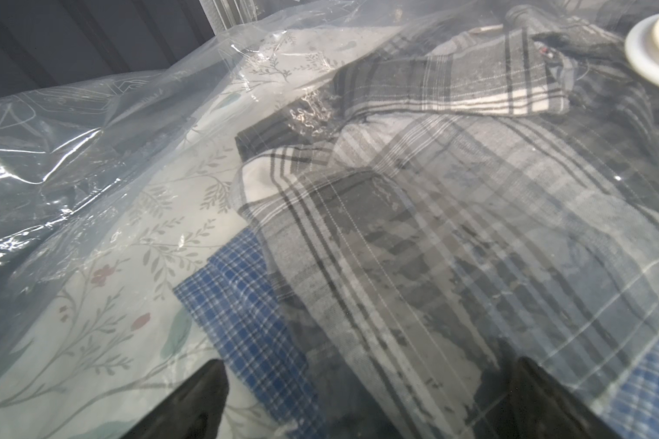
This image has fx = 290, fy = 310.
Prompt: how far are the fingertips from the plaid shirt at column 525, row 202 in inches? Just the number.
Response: 3.4

